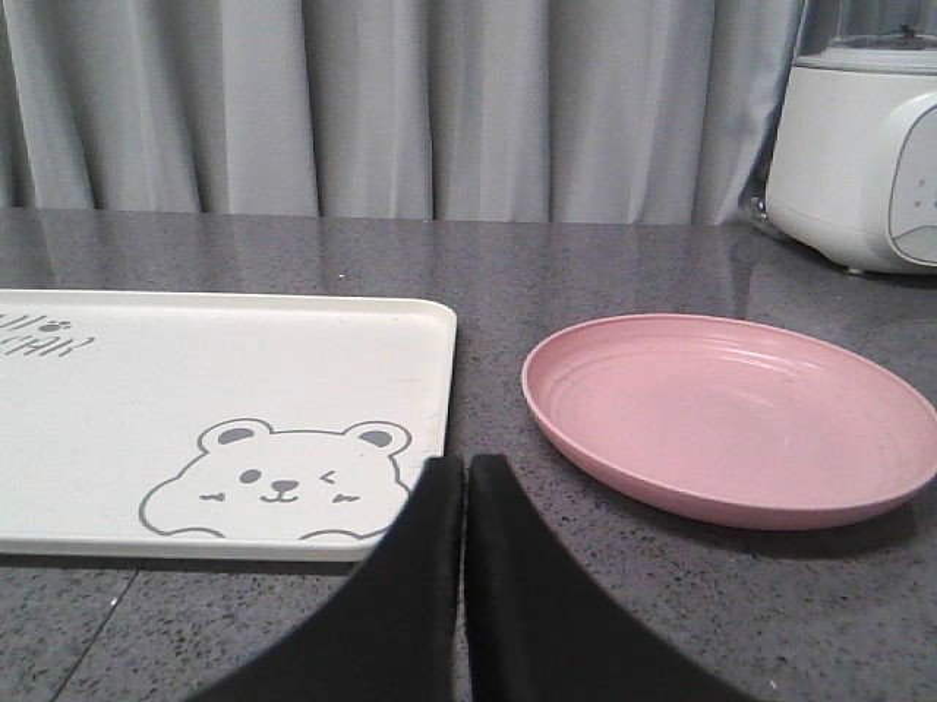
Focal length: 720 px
Input: For someone behind the camera facing the same way, is the pink plate @ (729, 423) on their right-hand side?
Output: Yes.
Input: From the wrist camera's view, which side of the bear drawing faces away from the gripper: right or left?
Output: Left.
Input: If the camera panned right, would the bear drawing's distance from the centre of the view grow?
Output: Yes.
